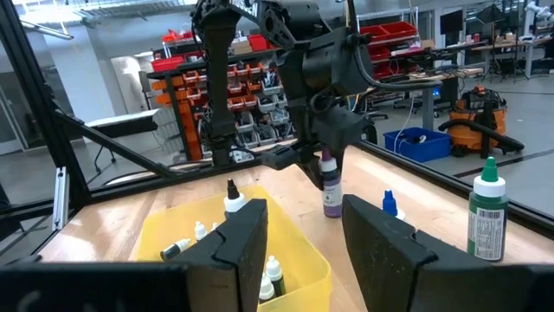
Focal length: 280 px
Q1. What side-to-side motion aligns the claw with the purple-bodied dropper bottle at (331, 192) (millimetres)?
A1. right: 72mm

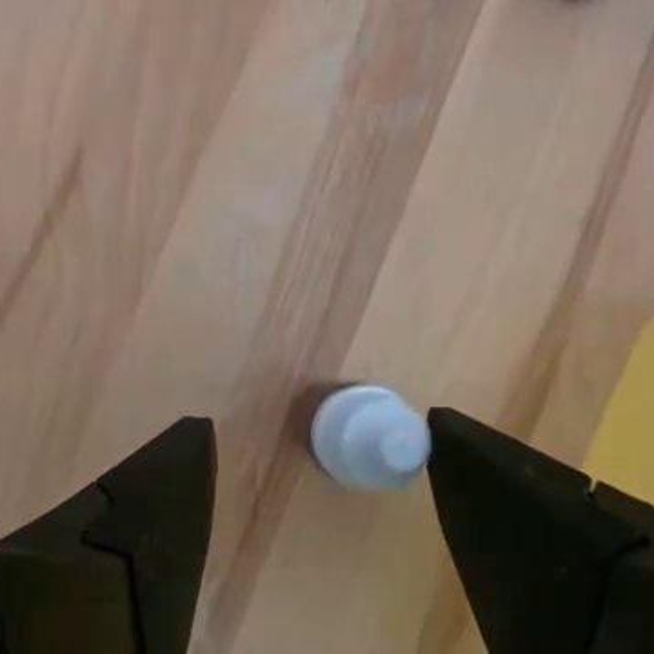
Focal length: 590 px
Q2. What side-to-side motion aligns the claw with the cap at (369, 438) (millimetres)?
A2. right: 5mm

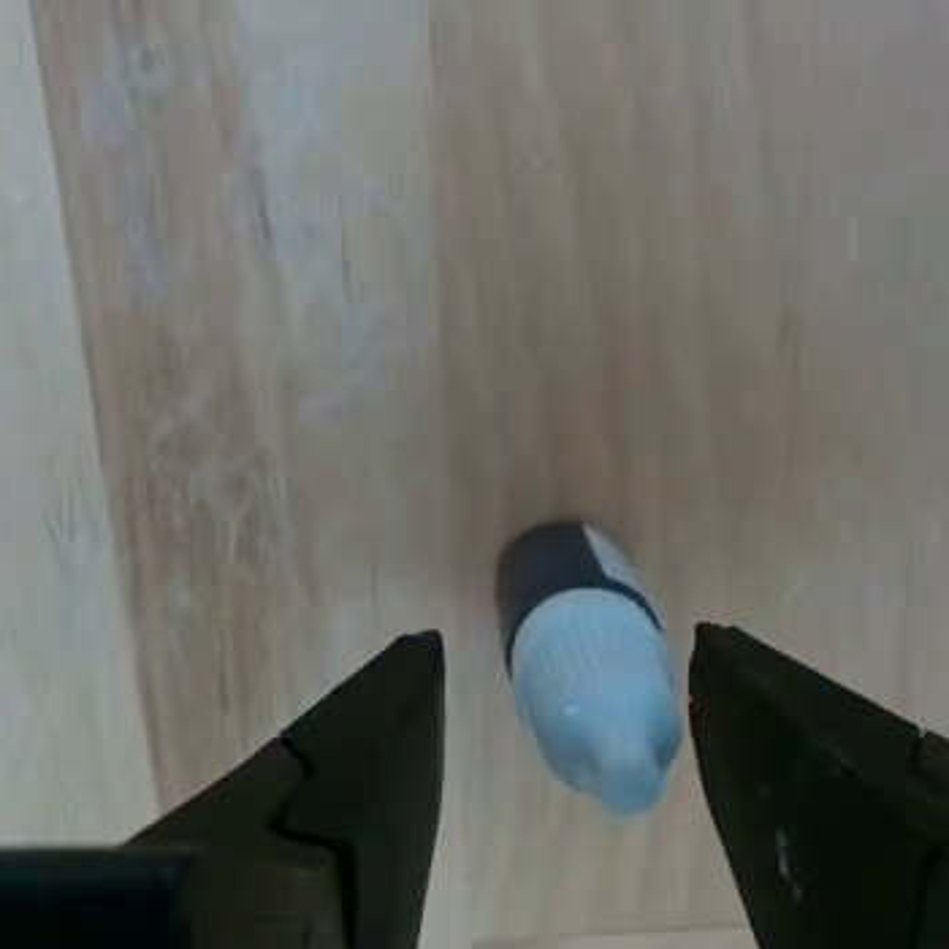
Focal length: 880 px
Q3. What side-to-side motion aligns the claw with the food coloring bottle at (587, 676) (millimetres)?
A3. right: 1mm

